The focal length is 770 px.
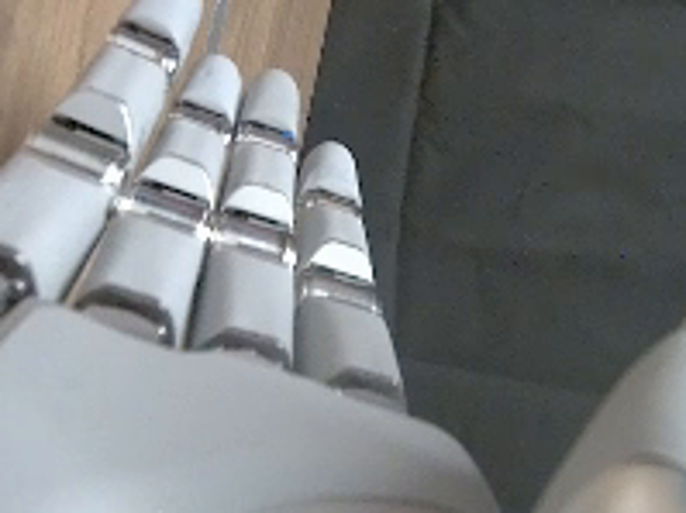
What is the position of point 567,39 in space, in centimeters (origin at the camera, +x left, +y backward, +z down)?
(-17.8, -59.3, -16.0)

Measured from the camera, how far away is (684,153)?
1.943 ft

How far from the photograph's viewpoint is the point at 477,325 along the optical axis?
2.043 feet

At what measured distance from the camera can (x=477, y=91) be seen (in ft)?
1.984

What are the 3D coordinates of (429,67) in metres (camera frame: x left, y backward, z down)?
(-0.070, -0.607, -0.143)

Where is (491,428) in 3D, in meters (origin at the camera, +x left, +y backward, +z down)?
(-0.119, -0.629, 0.125)

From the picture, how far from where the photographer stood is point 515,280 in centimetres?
61.6

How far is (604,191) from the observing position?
0.601 m

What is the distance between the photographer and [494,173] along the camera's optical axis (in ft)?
1.999

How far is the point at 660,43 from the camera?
58.6 cm

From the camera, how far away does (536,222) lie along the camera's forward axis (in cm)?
60.9

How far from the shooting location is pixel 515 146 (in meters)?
0.605
